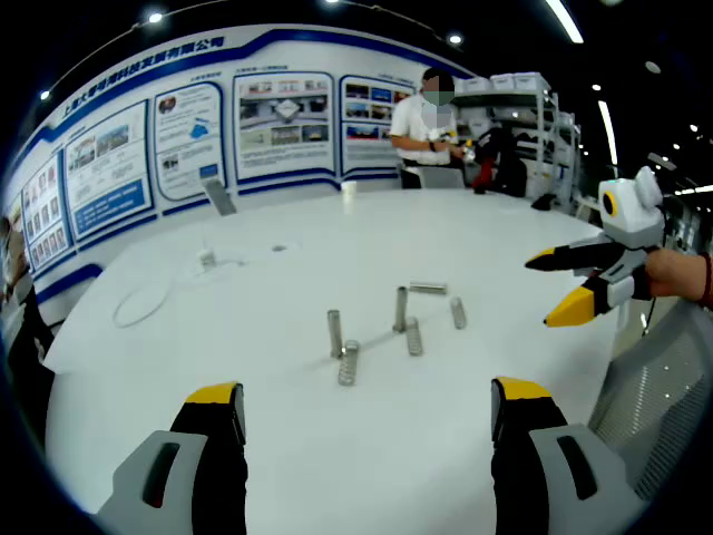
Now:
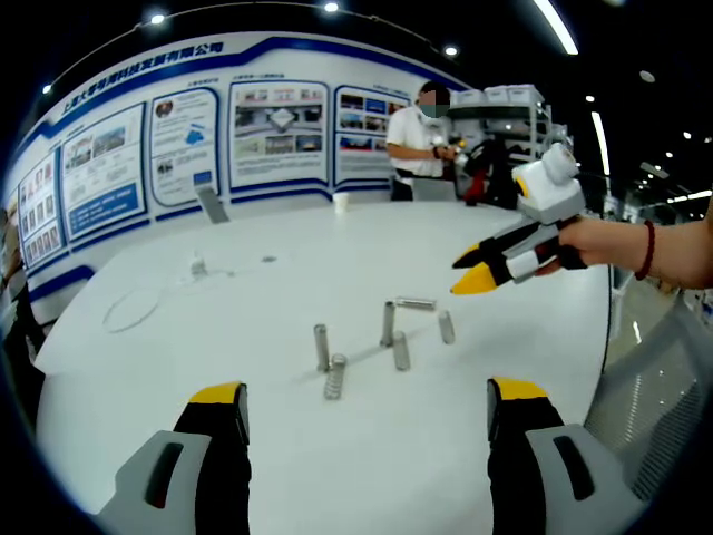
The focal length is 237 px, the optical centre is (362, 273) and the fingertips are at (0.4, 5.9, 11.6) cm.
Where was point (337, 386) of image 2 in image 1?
[350, 372]
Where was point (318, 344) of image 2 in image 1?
[331, 330]
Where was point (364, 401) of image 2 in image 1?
[377, 387]
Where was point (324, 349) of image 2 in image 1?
[338, 335]
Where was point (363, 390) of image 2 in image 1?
[377, 376]
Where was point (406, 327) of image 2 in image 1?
[418, 312]
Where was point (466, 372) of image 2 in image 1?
[478, 358]
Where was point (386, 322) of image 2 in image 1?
[398, 308]
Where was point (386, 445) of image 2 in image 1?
[399, 431]
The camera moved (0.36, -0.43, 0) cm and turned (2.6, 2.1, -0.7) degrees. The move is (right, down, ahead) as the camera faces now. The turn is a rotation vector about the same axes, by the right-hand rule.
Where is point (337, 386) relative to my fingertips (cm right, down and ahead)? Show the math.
Same point in image 1: (350, 372)
Lens distortion: small
With the camera's turn undone = (350, 372) rotated by (-2.6, -2.1, 0.7) degrees = (340, 385)
Disparity in x = 340 - 337 = 3 px, too small to triangulate
Depth by eye ≈ 21.5 cm
Right of the camera ≈ -2.5 cm
Down from the camera ≈ 11.2 cm
Offset = (right, down, depth) - fingertips = (-2.5, 11.2, 21.5) - (0.4, 5.9, 11.6) = (-2.9, 5.3, 9.9) cm
Between the fingers? no
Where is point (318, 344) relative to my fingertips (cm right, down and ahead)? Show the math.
Same point in image 1: (331, 330)
Lens distortion: small
With the camera's turn undone = (331, 330) rotated by (-2.6, -2.1, 0.7) degrees = (321, 341)
Disparity in x = 321 - 318 = 3 px, too small to triangulate
Depth by eye ≈ 21.5 cm
Right of the camera ≈ -4.3 cm
Down from the camera ≈ 6.8 cm
Offset = (right, down, depth) - fingertips = (-4.3, 6.8, 21.5) - (0.4, 5.9, 11.6) = (-4.7, 0.9, 9.9) cm
Between the fingers? no
